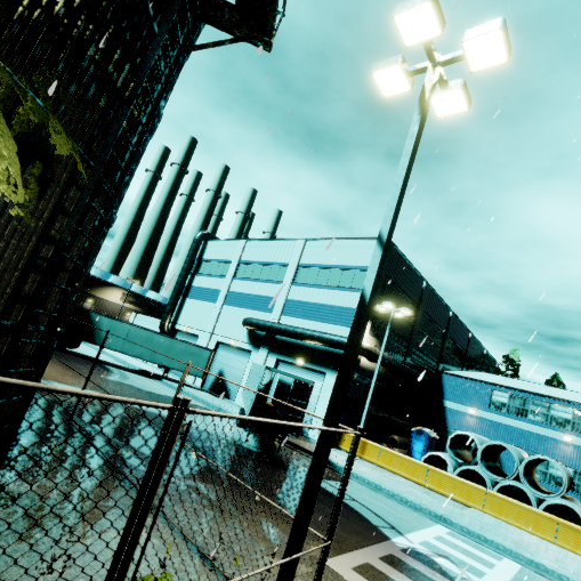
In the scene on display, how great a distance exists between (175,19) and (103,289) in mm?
57152

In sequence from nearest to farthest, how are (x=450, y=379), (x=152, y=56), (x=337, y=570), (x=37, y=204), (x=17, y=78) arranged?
(x=17, y=78)
(x=37, y=204)
(x=152, y=56)
(x=337, y=570)
(x=450, y=379)

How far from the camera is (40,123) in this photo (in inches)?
213

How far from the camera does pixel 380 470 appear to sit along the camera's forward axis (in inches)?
817

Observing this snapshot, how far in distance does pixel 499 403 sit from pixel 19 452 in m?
29.3

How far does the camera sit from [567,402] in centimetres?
2376

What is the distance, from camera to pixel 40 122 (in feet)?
17.7

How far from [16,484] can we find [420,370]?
31.9 meters

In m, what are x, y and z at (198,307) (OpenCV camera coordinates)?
(-9.60, 1.93, 38.56)

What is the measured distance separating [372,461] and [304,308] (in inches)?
486

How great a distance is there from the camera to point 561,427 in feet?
77.7

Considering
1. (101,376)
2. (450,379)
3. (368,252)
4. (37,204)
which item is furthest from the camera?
(450,379)

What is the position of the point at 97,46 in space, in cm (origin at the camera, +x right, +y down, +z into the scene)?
(-306, -387, 613)

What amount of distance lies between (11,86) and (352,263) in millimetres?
24514

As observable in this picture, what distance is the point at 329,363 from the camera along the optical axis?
25.8 m

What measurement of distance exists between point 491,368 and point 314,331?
3944cm

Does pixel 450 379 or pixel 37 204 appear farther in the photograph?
pixel 450 379

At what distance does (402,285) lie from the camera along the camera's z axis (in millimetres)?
29191

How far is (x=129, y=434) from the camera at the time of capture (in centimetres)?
1305

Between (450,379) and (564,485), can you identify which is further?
(450,379)

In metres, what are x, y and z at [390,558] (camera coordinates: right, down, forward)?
(2.66, 7.10, 9.23)

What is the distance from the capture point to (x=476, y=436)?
873 inches

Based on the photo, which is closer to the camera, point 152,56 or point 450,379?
point 152,56
